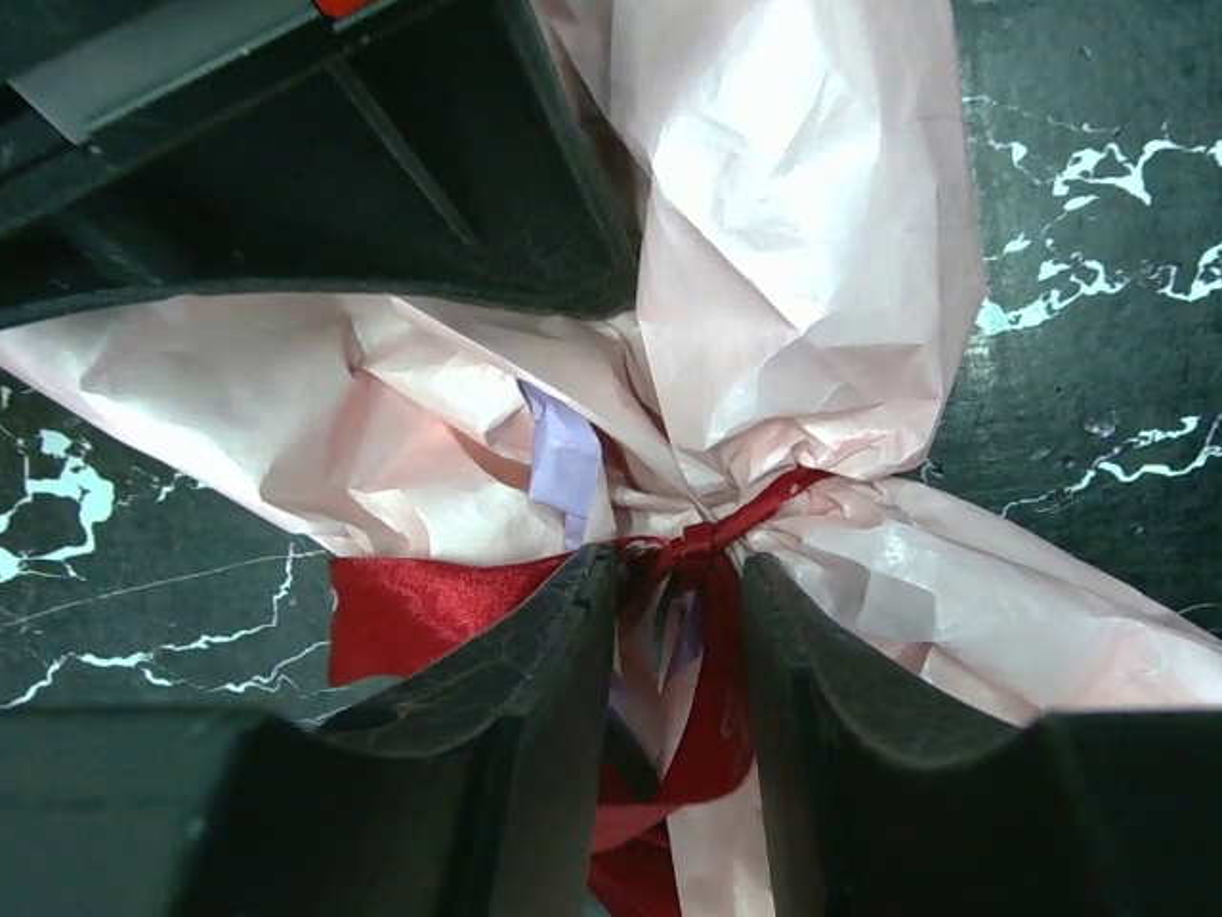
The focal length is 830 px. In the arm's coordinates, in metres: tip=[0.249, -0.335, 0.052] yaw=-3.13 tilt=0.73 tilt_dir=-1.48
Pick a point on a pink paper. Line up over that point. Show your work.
Pink paper: at (335, 402)
Where the gripper would land: (674, 564)
Gap right in the image ≈ -0.063 m
Gap up in the image ≈ 0.029 m
Image right, in the arm's axes = (cos(yaw), sin(yaw)) = (cos(-3.13), sin(-3.13)) = (-1.000, -0.012)
Image up, in the arm's axes = (-sin(yaw), cos(yaw)) = (0.012, -1.000)
Move = gap right * image right + gap up * image up = -0.063 * (-1.000, -0.012) + 0.029 * (0.012, -1.000) = (0.063, -0.028) m
New position = tip + move = (0.249, -0.335) + (0.063, -0.028) = (0.312, -0.363) m
Length of the move = sqrt(0.063^2 + (-0.028)^2) = 0.069 m
Lined up before the move (within 0.02 m)? 0.069 >= 0.02, so no
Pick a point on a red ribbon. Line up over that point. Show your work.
Red ribbon: at (419, 606)
Where the gripper would land: (674, 564)
Gap right in the image ≈ -0.045 m
Gap up in the image ≈ -0.006 m
Image right, in the arm's axes = (cos(yaw), sin(yaw)) = (cos(-3.13), sin(-3.13)) = (-1.000, -0.012)
Image up, in the arm's axes = (-sin(yaw), cos(yaw)) = (0.012, -1.000)
Move = gap right * image right + gap up * image up = -0.045 * (-1.000, -0.012) + (-0.006) * (0.012, -1.000) = (0.045, 0.007) m
New position = tip + move = (0.249, -0.335) + (0.045, 0.007) = (0.294, -0.328) m
Length of the move = sqrt(0.045^2 + 0.007^2) = 0.046 m
Lined up before the move (within 0.02 m)? 0.046 >= 0.02, so no
